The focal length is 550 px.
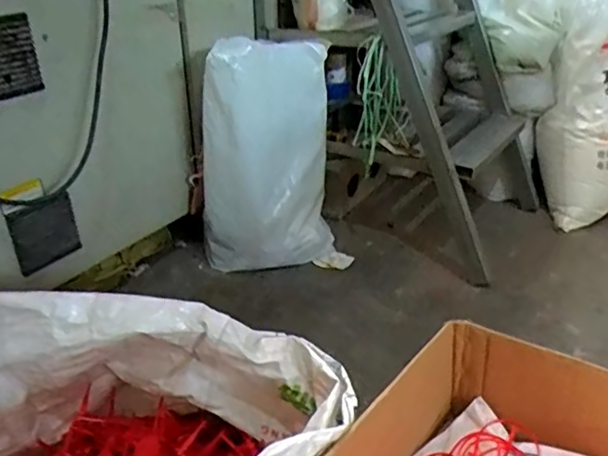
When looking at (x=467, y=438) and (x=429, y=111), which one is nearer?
(x=467, y=438)

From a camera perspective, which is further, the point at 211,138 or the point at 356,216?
the point at 356,216

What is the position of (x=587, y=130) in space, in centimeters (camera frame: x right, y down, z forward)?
(84.2, -29.1, 164.6)

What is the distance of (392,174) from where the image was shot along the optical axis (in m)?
1.931

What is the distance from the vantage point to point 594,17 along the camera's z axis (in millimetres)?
1558

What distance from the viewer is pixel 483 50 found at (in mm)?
1660

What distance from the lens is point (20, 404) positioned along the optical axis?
81.3 cm

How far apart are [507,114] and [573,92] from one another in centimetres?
19.1

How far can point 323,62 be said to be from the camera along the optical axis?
138.4 cm

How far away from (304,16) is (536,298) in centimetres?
98.3

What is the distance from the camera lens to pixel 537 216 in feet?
5.721

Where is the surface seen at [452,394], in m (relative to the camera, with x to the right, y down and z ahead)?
(0.238, 0.267, 0.887)

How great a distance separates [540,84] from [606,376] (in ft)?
3.800

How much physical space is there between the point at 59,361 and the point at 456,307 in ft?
3.078

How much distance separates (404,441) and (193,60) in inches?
40.49

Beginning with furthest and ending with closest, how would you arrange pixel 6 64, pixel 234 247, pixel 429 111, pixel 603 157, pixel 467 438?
pixel 603 157, pixel 234 247, pixel 429 111, pixel 6 64, pixel 467 438

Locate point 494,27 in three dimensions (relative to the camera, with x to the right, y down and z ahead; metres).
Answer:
(0.561, -0.591, 1.631)

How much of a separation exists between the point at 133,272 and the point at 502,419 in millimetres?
979

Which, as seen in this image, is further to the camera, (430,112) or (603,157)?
(603,157)

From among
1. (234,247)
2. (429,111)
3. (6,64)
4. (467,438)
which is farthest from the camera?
(234,247)

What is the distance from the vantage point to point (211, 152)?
4.470 feet

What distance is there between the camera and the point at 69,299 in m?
0.759

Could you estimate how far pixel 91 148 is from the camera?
1134 millimetres
